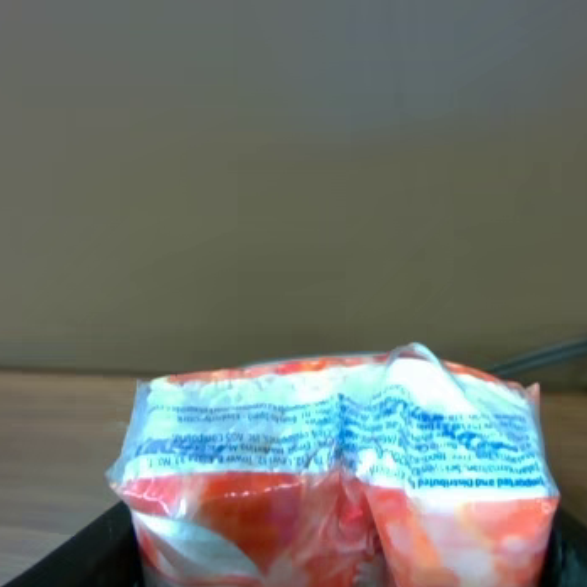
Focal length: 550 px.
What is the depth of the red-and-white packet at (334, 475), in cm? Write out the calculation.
Real size ≈ 5.6 cm
Endpoints: (108, 475), (552, 475)
Apparent size = 552 - 108 = 444 px
Depth = focal length * real size / apparent size = 550 * 5.6 / 444 = 6.9 cm
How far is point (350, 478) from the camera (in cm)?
6.8
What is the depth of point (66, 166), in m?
0.253
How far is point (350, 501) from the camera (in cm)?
6.9
